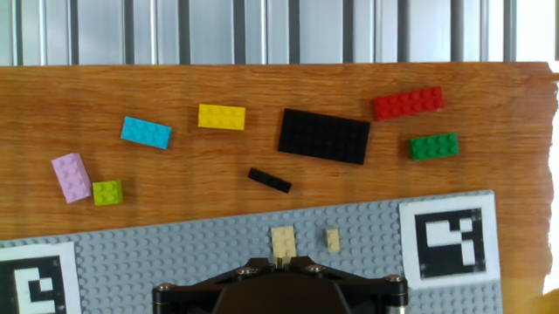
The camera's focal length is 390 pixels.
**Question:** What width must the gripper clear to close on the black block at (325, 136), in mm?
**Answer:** 30 mm

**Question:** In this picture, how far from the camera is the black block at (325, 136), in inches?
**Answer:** 11.3 in

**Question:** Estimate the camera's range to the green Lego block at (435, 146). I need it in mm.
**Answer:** 284 mm

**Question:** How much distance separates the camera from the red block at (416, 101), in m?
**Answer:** 0.282 m

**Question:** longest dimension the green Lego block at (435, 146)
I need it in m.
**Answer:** 0.033 m

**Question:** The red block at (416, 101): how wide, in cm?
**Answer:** 1.5 cm

